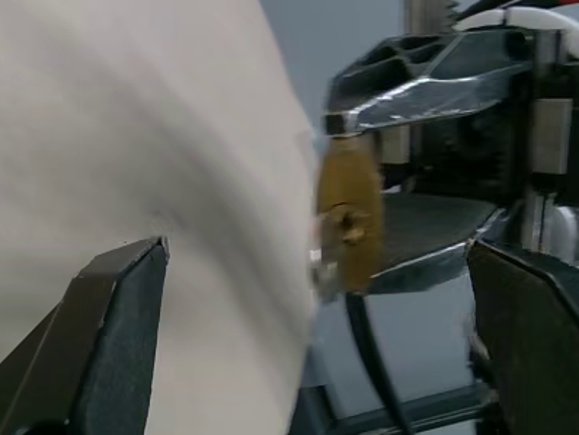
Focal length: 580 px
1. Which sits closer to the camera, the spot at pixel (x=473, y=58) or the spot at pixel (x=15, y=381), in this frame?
spot at pixel (x=15, y=381)
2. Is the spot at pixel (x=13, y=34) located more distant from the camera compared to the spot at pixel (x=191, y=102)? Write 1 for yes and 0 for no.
0
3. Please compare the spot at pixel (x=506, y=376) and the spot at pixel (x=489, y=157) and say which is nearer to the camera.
spot at pixel (x=506, y=376)
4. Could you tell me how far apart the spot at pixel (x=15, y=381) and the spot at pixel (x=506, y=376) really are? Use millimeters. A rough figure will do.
70
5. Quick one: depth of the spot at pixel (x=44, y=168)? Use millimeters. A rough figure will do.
164
